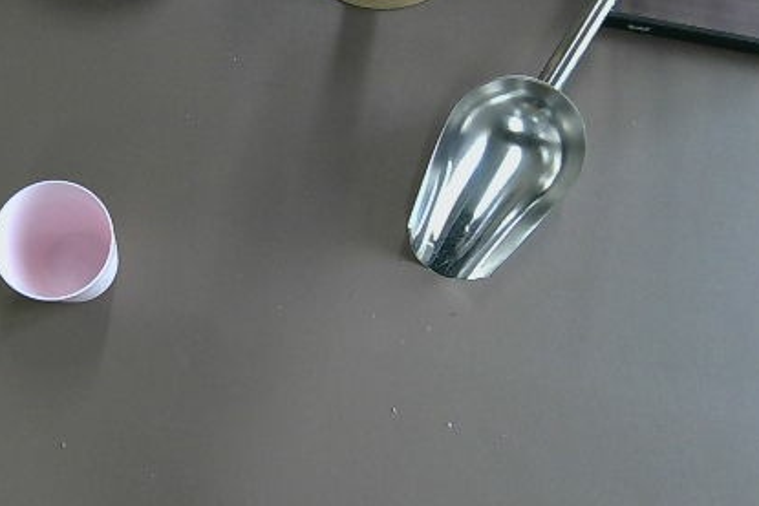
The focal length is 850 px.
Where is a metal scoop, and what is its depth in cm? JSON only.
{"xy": [507, 154], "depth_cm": 59.5}
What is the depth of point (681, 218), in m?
0.61
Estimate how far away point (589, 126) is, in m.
0.63
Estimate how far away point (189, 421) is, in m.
0.58
